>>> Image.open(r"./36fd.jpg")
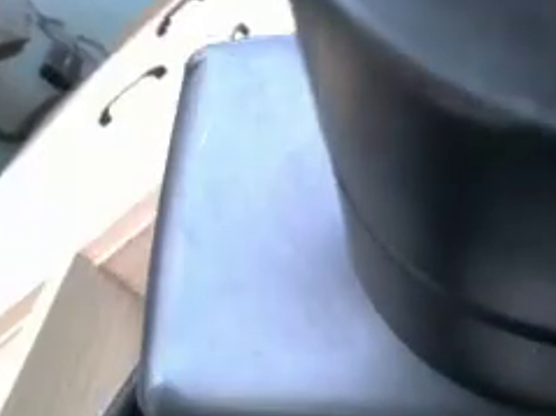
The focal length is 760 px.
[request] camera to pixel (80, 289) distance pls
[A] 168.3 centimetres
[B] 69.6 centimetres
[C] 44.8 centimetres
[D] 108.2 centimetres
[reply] [B]
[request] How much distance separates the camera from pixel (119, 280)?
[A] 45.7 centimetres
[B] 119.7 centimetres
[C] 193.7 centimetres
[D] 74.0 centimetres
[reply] [D]
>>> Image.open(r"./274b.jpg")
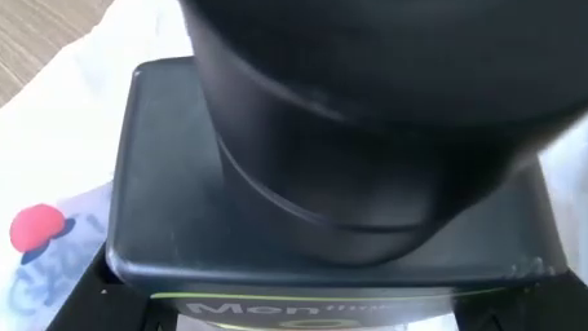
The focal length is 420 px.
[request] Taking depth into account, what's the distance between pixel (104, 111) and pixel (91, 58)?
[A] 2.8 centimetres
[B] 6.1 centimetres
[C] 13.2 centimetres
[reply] [A]
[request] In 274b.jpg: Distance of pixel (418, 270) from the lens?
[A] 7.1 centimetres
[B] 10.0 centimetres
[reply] [A]
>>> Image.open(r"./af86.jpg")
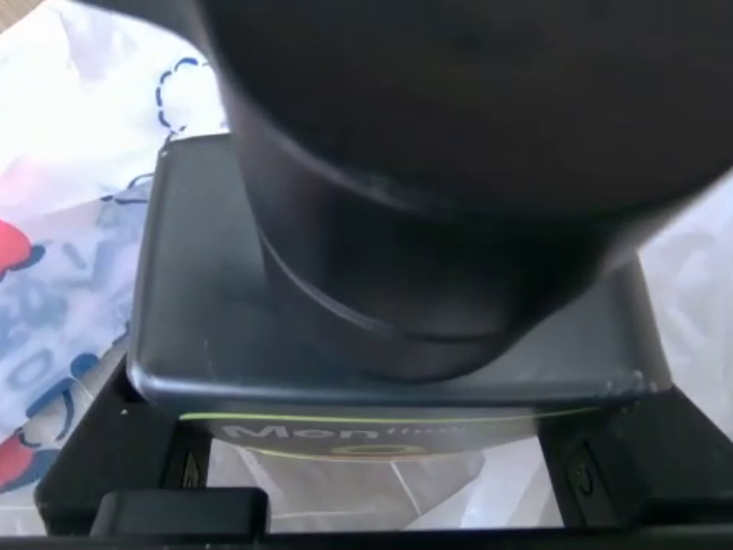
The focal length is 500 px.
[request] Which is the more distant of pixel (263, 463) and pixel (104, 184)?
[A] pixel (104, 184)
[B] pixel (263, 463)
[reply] [A]
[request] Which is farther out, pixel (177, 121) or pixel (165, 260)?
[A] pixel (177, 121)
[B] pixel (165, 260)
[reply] [A]
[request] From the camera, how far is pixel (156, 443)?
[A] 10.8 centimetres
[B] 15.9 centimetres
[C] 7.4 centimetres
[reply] [C]
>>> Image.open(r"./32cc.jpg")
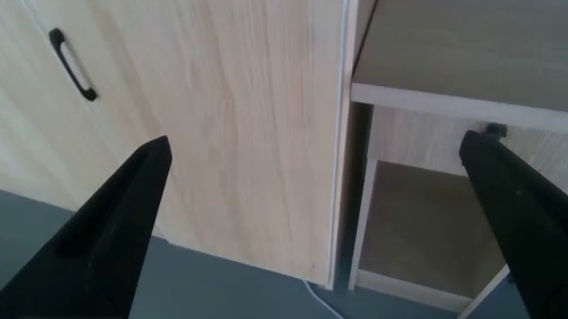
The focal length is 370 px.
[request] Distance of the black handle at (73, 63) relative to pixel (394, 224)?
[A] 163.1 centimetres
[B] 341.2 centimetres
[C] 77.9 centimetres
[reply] [C]
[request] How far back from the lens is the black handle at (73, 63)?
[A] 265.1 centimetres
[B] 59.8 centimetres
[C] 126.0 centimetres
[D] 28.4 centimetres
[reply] [B]
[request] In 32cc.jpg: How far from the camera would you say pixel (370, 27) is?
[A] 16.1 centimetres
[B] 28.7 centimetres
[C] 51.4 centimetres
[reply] [C]
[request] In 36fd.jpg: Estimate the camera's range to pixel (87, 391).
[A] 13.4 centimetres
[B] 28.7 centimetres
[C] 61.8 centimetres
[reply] [C]
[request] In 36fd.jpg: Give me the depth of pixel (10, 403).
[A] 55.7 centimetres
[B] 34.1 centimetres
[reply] [A]
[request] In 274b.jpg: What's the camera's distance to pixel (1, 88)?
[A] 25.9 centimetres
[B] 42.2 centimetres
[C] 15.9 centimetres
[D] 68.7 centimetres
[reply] [A]
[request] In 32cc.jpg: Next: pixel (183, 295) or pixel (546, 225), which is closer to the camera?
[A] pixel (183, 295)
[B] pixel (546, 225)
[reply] [B]
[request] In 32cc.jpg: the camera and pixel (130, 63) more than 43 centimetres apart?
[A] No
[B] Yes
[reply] [B]
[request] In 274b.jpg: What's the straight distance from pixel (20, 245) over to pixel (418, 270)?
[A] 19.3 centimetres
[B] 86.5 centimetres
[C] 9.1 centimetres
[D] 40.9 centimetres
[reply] [A]
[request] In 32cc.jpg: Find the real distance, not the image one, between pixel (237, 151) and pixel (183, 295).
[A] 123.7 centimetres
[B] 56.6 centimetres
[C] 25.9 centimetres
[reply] [B]
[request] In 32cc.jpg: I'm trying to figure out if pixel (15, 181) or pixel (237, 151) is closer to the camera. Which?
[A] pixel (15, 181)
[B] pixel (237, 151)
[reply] [B]
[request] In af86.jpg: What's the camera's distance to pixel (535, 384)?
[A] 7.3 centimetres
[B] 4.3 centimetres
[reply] [A]
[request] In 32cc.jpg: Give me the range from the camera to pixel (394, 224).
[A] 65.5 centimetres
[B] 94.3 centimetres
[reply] [B]
